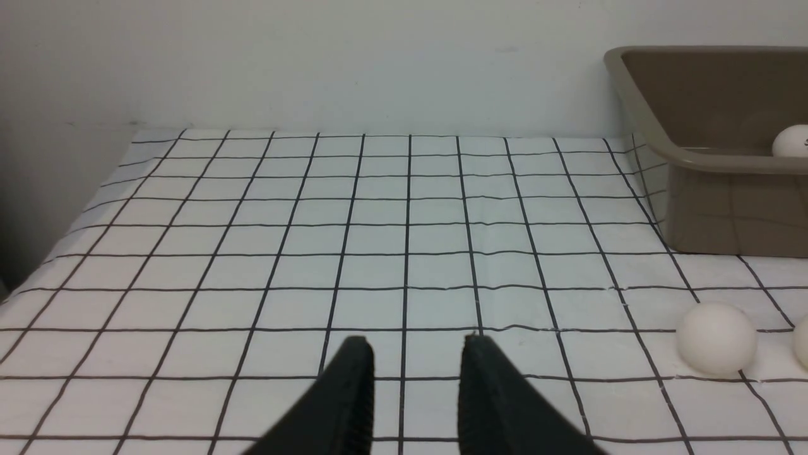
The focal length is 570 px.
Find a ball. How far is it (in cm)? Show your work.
Pixel: (716, 335)
Edge pixels: (716, 303), (716, 375)
Apparent size = 375 - 303 = 72 px
Real size ~ 4.2 cm
Depth = focal length * real size / apparent size = 570 * 4.2 / 72 = 33.2 cm
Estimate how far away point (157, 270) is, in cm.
39.3
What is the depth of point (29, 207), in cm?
66.4
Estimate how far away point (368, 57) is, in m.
0.549
